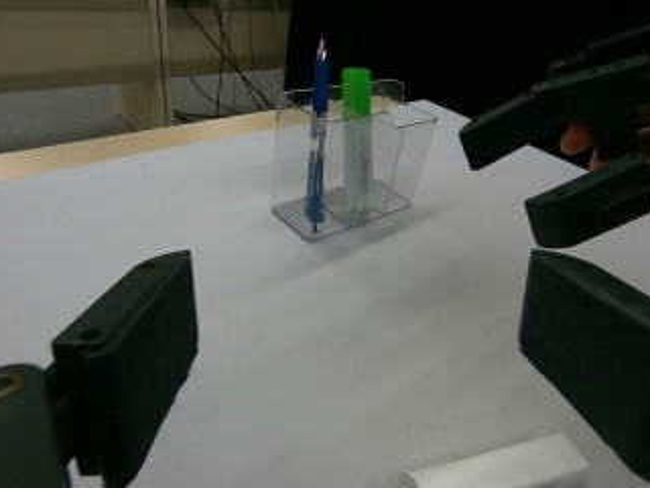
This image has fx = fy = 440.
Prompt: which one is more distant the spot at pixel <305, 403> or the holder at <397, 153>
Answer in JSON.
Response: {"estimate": "holder at <397, 153>"}

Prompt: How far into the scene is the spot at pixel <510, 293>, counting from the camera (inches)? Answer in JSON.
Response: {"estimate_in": 13.1}

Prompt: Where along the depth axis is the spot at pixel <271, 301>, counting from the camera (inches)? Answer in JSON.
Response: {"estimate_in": 11.6}

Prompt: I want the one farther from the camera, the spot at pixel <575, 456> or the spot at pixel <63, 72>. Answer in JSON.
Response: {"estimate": "spot at pixel <63, 72>"}

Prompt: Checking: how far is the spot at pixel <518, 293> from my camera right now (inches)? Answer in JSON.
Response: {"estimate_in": 13.1}

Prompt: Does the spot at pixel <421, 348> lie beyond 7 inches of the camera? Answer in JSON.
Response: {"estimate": true}

